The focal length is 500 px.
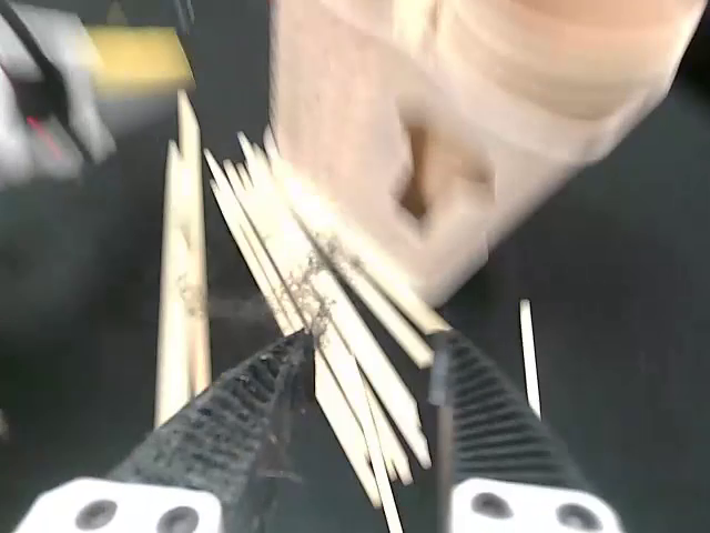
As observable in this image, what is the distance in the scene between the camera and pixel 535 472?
0.08 m

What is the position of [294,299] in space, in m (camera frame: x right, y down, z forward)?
(-0.030, 0.022, 0.277)

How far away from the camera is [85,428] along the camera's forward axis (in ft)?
0.80

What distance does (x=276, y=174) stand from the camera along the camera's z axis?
11.89 inches

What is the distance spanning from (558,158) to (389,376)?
0.15m

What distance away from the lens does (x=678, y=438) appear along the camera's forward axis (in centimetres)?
27.5

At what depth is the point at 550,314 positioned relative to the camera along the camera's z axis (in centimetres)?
29.1

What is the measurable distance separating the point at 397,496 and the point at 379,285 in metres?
0.11

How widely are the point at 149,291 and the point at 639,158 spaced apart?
31.9 centimetres

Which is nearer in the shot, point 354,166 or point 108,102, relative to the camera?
point 354,166

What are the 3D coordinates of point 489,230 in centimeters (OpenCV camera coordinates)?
(6.2, -1.3, 22.1)

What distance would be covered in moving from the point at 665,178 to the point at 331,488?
286mm

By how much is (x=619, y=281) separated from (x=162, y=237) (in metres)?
0.27

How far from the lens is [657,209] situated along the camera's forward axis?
12.77 inches

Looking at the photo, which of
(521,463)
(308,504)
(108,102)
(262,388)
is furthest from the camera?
(108,102)

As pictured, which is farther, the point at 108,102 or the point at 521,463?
the point at 108,102

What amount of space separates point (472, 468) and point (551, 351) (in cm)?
22.2

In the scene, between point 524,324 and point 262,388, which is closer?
point 262,388

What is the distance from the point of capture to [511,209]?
0.20m

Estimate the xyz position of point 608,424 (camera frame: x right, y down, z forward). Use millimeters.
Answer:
(141, 90, 274)

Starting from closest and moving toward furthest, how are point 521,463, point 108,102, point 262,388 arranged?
1. point 521,463
2. point 262,388
3. point 108,102

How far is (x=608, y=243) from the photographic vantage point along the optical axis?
0.31 m

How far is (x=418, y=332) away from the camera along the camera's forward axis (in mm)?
279
